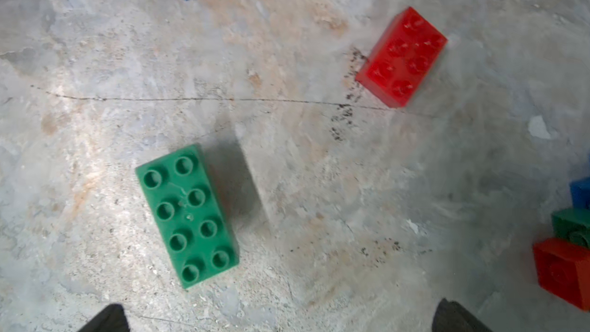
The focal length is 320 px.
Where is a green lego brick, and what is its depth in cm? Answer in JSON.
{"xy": [173, 178], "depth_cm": 15.9}
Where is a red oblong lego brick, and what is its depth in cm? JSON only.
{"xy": [411, 43], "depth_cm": 19.1}
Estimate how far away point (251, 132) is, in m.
0.201
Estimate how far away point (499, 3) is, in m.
0.217
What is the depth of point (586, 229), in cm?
21.2
